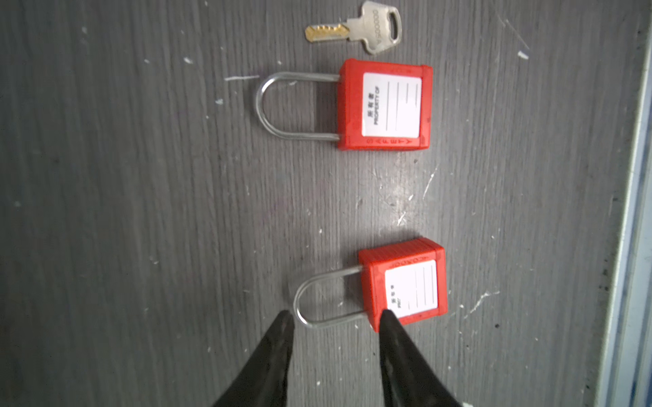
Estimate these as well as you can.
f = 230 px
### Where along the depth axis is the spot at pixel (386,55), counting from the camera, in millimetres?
Roughly 127 millimetres.

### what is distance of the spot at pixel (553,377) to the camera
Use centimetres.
Estimated at 18.5 centimetres.

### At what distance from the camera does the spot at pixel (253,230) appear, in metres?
0.124 metres from the camera.

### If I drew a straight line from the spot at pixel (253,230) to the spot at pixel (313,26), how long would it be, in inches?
I'd say 4.1 inches.

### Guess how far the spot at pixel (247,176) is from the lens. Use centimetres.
Close to 12.0 centimetres.

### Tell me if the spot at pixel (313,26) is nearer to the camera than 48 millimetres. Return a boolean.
False

